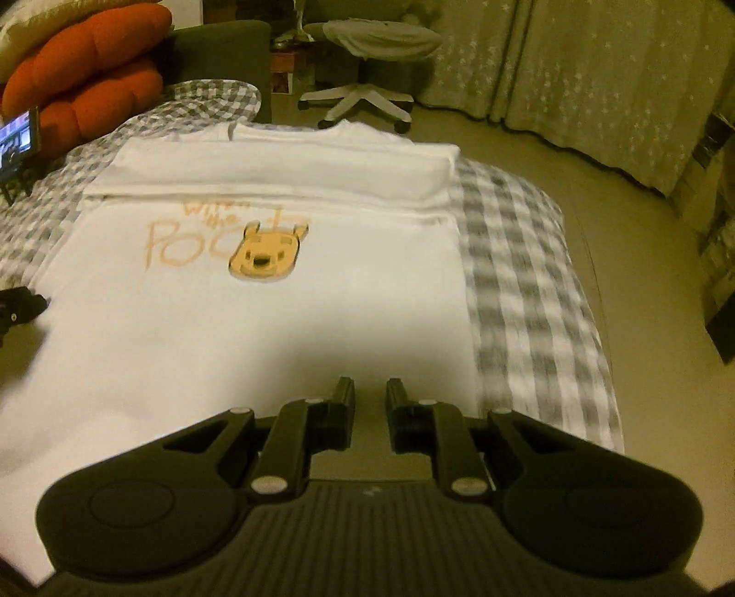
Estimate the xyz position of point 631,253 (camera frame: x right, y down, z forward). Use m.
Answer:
(1.014, -0.200, 1.026)

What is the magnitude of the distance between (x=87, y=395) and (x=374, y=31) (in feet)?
4.304

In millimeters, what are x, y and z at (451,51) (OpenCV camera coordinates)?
(405, -1258, 1313)

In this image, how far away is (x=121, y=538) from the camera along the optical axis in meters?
0.034

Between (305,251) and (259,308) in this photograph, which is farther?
(305,251)

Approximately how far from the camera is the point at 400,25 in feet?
3.318

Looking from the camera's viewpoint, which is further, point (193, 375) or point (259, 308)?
point (259, 308)

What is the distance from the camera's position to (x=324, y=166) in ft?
0.940

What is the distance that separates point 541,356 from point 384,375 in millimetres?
99

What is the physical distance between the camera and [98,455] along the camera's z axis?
0.120 m

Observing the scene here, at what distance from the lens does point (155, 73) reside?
0.430 metres

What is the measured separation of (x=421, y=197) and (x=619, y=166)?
187.7 cm

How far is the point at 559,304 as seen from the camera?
219 mm

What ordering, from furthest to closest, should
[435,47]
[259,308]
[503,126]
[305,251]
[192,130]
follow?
[503,126] > [435,47] > [192,130] > [305,251] > [259,308]

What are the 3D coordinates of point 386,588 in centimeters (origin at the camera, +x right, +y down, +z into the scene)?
(0.2, 3.8, 3.4)

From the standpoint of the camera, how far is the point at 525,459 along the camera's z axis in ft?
0.203

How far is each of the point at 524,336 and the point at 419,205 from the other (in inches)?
5.06

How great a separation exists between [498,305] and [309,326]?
0.119 m

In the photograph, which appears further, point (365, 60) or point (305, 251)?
point (365, 60)

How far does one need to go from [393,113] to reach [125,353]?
4.740 ft

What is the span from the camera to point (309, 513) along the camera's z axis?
1.95 inches

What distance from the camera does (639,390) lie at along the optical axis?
2.162ft

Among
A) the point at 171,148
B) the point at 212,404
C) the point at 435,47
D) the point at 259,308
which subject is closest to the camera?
the point at 212,404
